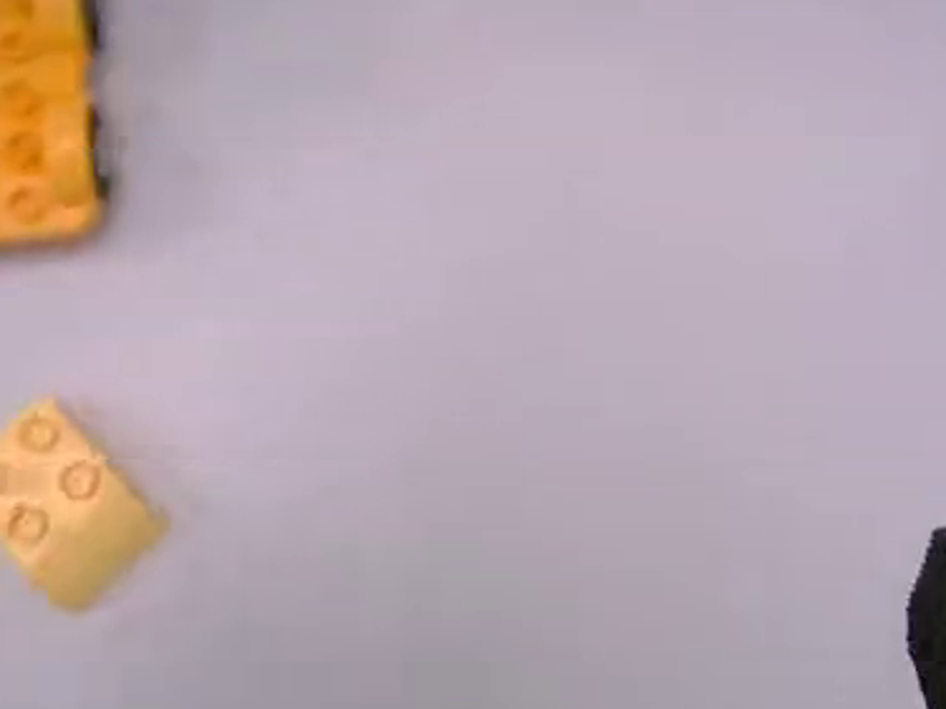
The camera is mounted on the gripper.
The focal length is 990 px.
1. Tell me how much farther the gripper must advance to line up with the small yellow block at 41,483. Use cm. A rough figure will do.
~13 cm.
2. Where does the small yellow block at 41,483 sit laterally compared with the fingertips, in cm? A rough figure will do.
10 cm to the left.
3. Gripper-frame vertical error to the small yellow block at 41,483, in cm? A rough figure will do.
10 cm down.
